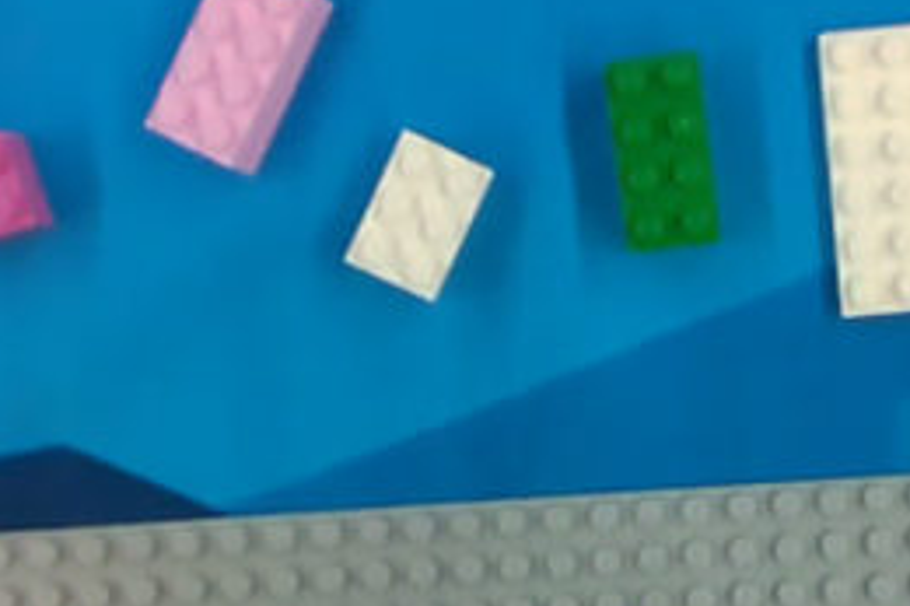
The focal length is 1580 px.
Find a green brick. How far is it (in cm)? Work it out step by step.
Position in the image: (659, 134)
Edges: (650, 57), (674, 244)
Apparent size = sqrt((674 - 650)**2 + (244 - 57)**2) = 189 px
Physical size ~ 3.1 cm
Depth = focal length * physical size / apparent size = 1580 * 3.1 / 189 = 25.9 cm
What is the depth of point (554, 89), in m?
0.269
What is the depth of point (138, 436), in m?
0.275
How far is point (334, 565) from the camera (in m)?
0.278
